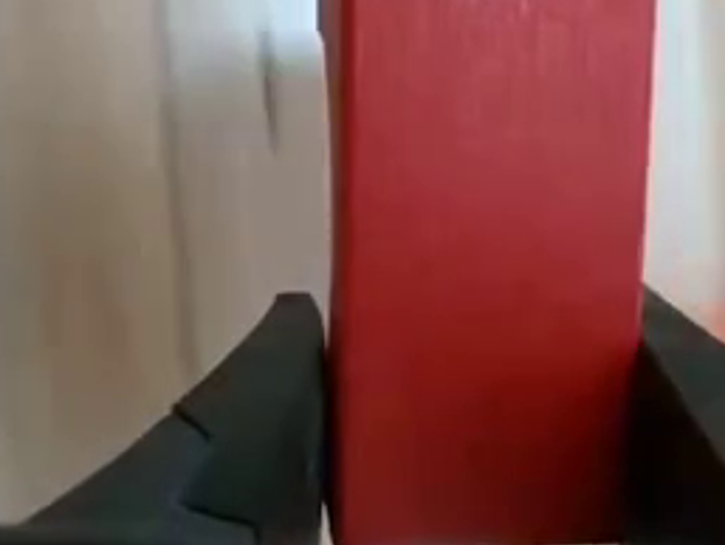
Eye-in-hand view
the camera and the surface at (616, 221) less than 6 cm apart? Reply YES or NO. NO.
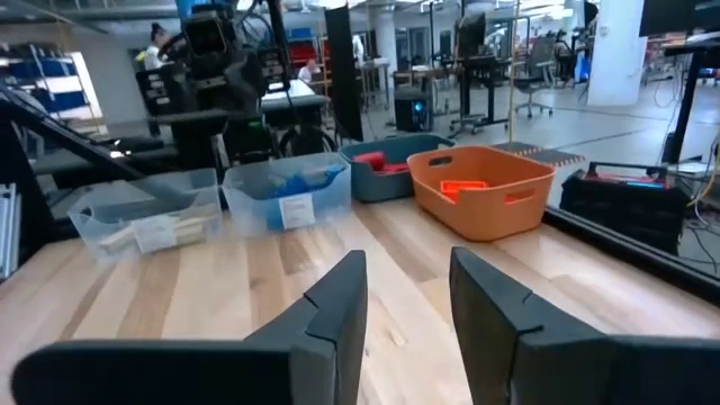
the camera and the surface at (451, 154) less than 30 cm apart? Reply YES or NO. NO.
